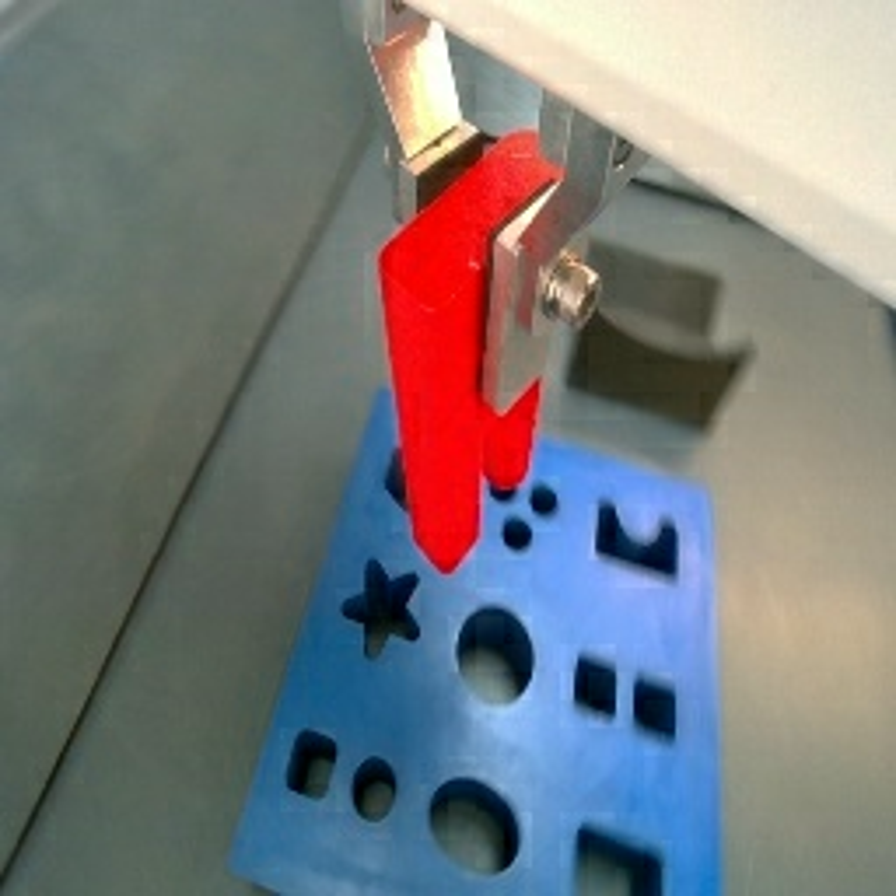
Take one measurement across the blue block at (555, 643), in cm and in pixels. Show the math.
Physical span ≈ 23.6 cm
Opposite edges: (299, 643), (715, 643)
Span in the image = 715 - 299 = 416 px
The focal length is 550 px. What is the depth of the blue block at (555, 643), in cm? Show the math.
Depth = focal length · physical span / span in the image = 550 · 23.6 / 416 = 31.2 cm
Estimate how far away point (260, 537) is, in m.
0.383
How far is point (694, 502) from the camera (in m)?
0.352
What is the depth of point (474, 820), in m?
0.309
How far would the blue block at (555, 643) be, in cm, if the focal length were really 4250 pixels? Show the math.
Depth = focal length · physical span / span in the image = 4250 · 23.6 / 416 = 241.1 cm
